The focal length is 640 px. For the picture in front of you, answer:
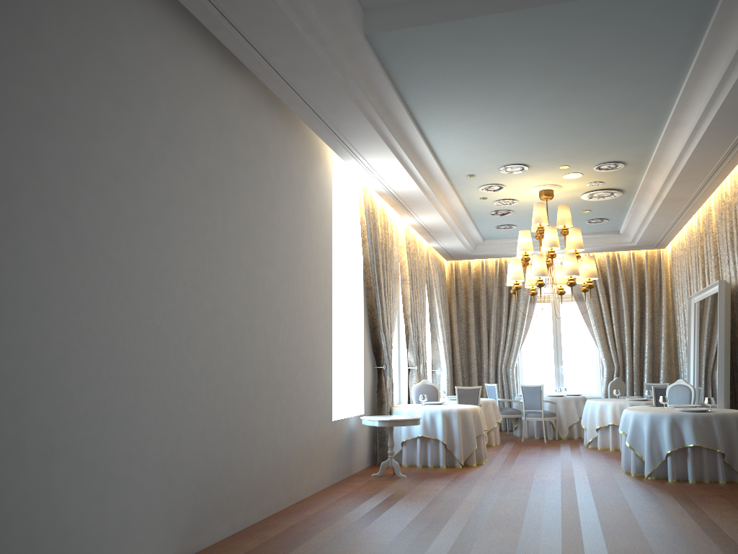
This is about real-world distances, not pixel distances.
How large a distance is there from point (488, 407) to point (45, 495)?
31.0 ft

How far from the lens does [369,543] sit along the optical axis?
5.15m

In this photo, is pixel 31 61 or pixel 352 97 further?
pixel 352 97

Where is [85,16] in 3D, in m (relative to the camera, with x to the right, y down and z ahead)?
(-1.78, -1.64, 4.02)

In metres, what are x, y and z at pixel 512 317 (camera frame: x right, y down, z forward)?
(3.37, 0.94, 15.05)

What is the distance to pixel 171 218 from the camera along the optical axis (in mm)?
4821

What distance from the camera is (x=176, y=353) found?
4.81 m

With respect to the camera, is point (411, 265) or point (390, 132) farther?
point (411, 265)

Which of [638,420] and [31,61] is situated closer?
[31,61]

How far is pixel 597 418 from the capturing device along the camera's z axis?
1127 cm

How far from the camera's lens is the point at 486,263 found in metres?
15.6

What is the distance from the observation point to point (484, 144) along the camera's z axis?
332 inches

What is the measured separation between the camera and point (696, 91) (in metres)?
6.72

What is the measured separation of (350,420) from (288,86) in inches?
181

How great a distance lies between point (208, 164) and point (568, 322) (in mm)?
17989

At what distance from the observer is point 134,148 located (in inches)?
175

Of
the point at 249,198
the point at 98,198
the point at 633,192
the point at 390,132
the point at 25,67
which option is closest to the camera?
the point at 25,67

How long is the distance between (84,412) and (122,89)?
2.15m

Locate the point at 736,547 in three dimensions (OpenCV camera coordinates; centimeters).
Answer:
(285, 209, 495)

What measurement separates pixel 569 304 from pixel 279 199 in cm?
1660

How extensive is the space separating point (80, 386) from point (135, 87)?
6.86ft

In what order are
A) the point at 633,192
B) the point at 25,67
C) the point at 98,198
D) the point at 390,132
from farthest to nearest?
the point at 633,192 > the point at 390,132 > the point at 98,198 > the point at 25,67

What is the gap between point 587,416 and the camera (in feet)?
37.9
